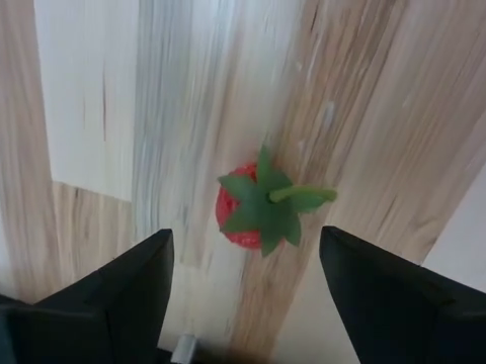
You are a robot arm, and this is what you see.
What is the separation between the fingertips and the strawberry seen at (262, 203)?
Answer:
About 1.5 cm.
